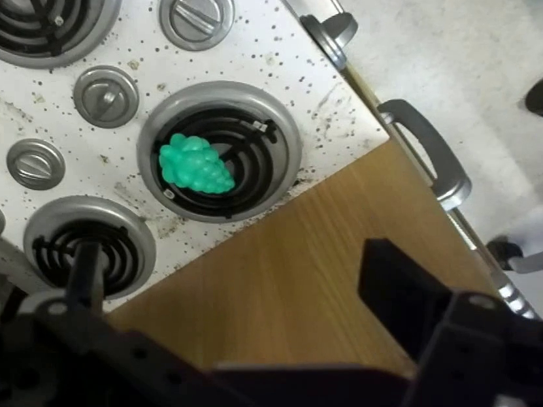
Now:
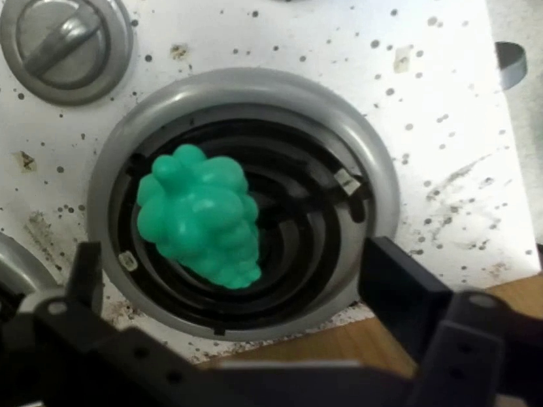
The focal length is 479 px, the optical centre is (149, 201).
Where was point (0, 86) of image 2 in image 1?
[81, 127]
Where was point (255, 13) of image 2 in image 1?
[190, 60]
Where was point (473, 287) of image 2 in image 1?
[356, 156]
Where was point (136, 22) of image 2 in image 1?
[136, 80]
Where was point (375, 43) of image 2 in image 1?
[253, 56]
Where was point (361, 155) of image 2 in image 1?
[265, 110]
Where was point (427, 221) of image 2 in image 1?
[317, 129]
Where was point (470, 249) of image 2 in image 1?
[346, 137]
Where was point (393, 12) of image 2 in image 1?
[255, 40]
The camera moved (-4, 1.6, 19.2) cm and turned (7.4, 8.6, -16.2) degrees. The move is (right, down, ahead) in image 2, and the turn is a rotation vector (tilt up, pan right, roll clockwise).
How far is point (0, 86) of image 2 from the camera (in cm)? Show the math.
Match in image 1: (81, 127)
Lens distortion: small
Corrected for the turn = (81, 127) rotated by (-7.4, -8.6, 16.2) degrees = (23, 161)
Parallax in y = 161 - 86 = 75 px
Pixels from centre = 161 - 201 = -40 px
Depth = (focal length · move down - pixels from centre · move ahead) / parallax = (479 · 1.6 - (-40) · 19.2) / 75 = (766.4 - (-768)) / 75 = 1534.4 / 75 = 20.5 cm
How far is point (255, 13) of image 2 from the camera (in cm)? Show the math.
Match in image 1: (190, 60)
Lens distortion: small
Corrected for the turn = (190, 60) rotated by (-7.4, -8.6, 16.2) degrees = (147, 132)
Parallax in y = 132 - 13 = 119 px
Pixels from centre = 132 - 201 = -69 px
Depth = (focal length · move down - pixels from centre · move ahead) / parallax = (479 · 1.6 - (-69) · 19.2) / 119 = (766.4 - (-1324.8)) / 119 = 2091.2 / 119 = 17.6 cm
